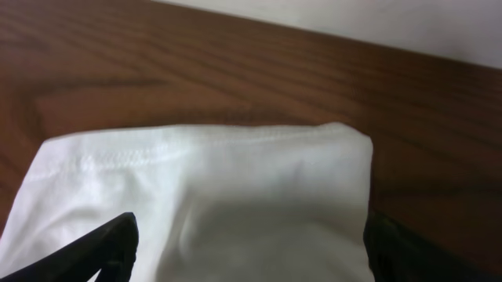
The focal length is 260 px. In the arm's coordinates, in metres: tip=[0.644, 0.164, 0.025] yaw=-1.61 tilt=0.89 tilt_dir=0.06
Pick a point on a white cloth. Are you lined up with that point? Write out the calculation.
White cloth: pixel (245, 196)
Going straight down, the gripper lands at: (256, 240)
Offset right in the image ≈ -0.006 m
Offset up in the image ≈ 0.021 m
Image right, in the arm's axes = (cos(yaw), sin(yaw)) = (cos(-1.61), sin(-1.61)) = (-0.039, -0.999)
Image up, in the arm's axes = (-sin(yaw), cos(yaw)) = (0.999, -0.039)
Move = offset right × image right + offset up × image up = -0.006 × (-0.039, -0.999) + 0.021 × (0.999, -0.039) = (0.021, 0.005) m
Goal = tip + move = (0.644, 0.164) + (0.021, 0.005) = (0.665, 0.169) m
Distance to move = √(0.021² + 0.005²) = 0.022 m
Lined up (within 0.02 m)? 0.022 ≥ 0.02, so no
